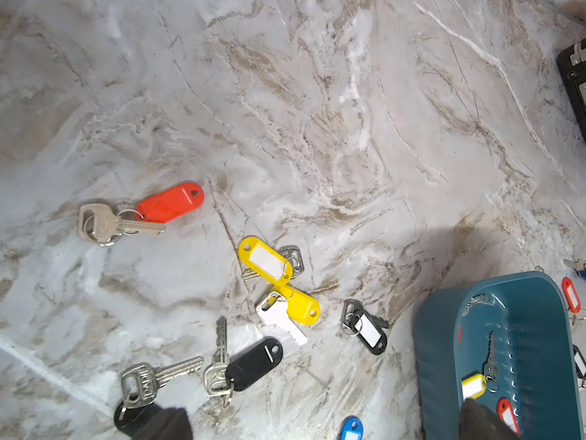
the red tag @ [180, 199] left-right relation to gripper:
Left.
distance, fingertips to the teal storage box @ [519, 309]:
35.1 centimetres.
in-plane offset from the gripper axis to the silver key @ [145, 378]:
Left 12.5 centimetres / down 9.2 centimetres.
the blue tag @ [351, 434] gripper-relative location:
Right 2.2 centimetres / down 18.1 centimetres / forward 11.7 centimetres.
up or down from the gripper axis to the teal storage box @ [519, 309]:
Down.
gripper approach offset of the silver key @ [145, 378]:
9.6 centimetres.
